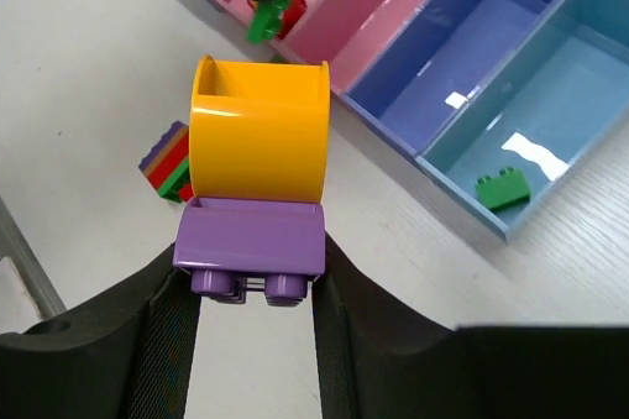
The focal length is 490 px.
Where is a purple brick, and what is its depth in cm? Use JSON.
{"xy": [250, 240], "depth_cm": 10.4}
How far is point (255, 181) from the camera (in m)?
0.113
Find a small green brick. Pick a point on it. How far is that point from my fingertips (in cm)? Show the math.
Where the fingertips would meet: pixel (257, 239), depth ≈ 14.9 cm
Small green brick: pixel (501, 189), depth ≈ 33.4 cm
Ahead = object depth - fingertip depth = 33.4 - 14.9 = 18.5 cm
Right of the fingertips ≈ 16.1 cm
Down from the fingertips ≈ -1.3 cm
Total distance = sqrt(ahead^2 + right^2 + down^2) = sqrt(18.5^2 + 16.1^2 + (-1.3)^2) = 24.6 cm
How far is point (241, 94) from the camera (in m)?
0.119
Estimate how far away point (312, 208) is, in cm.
11.3
